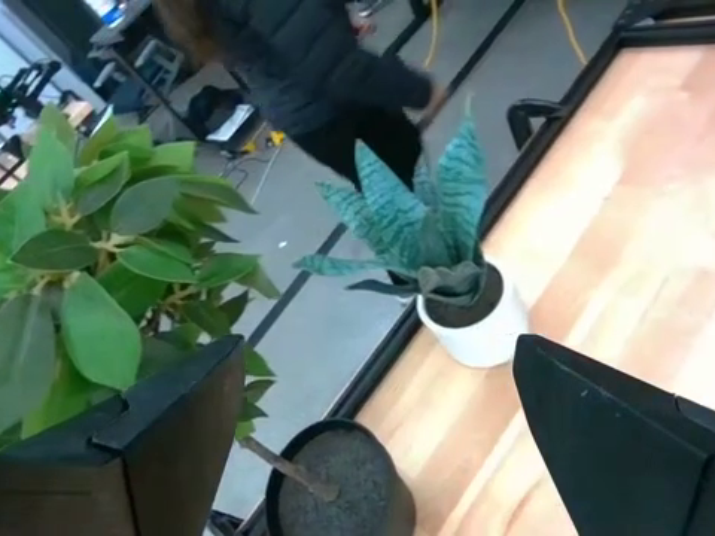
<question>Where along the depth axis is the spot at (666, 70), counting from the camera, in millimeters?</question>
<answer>615mm.</answer>
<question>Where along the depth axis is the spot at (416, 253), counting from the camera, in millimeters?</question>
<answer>420mm.</answer>
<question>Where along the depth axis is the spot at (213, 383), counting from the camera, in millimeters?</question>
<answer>83mm.</answer>
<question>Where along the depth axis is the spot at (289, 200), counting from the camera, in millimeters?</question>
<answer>2736mm.</answer>
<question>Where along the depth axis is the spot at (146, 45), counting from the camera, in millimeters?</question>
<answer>3426mm.</answer>
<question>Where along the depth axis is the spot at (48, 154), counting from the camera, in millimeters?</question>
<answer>197mm.</answer>
